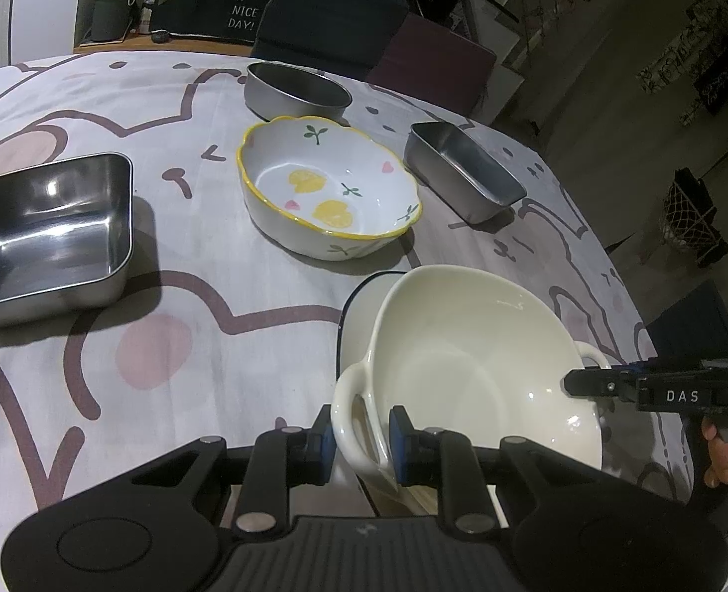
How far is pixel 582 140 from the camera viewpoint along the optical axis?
235.9 cm

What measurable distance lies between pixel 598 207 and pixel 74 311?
289.3cm

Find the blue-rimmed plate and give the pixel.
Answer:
(362,303)

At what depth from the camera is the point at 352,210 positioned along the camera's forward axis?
0.31m

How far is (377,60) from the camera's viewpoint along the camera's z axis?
100.0cm

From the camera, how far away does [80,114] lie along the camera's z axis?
258mm

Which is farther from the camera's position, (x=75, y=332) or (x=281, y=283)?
(x=281, y=283)

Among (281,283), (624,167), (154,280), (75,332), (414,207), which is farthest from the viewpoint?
(624,167)

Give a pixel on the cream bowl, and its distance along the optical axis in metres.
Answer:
[471, 363], 0.241 metres

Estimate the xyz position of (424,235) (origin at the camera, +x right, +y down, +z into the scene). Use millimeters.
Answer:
(57, -57, 344)

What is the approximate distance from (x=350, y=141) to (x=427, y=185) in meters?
0.11

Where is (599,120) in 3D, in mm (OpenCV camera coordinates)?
(1765, -1376, 2179)

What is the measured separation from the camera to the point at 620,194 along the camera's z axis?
209.0 cm

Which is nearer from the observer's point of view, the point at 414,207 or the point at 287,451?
the point at 287,451

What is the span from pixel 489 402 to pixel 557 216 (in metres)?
0.42

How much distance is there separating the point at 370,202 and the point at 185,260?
167mm

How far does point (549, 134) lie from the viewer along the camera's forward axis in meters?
2.66

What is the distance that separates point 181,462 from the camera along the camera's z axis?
78 millimetres

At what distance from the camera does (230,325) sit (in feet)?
0.71
